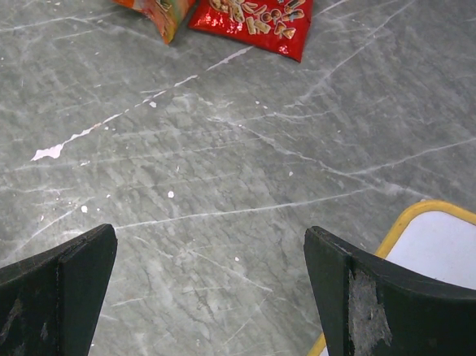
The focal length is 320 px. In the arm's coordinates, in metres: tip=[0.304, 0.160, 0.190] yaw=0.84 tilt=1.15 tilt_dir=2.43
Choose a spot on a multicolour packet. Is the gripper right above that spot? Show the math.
Multicolour packet: pixel (274, 26)
Going straight down, the gripper lands at: (225, 257)
Gap right in the picture ≈ 0.058 m
Gap up in the picture ≈ 0.263 m
Picture right, in the arm's axes = (cos(yaw), sin(yaw)) = (cos(0.84), sin(0.84)) = (0.667, 0.745)
Picture up, in the arm's axes = (-sin(yaw), cos(yaw)) = (-0.745, 0.667)
Move = gap right · picture right + gap up · picture up = 0.058 · (0.667, 0.745) + 0.263 · (-0.745, 0.667) = (-0.157, 0.219) m
Goal = tip + move = (0.304, 0.160) + (-0.157, 0.219) = (0.147, 0.379) m
Distance to move = √((-0.157)² + 0.219²) = 0.269 m
Lined up (within 0.02 m)? 0.269 ≥ 0.02, so no
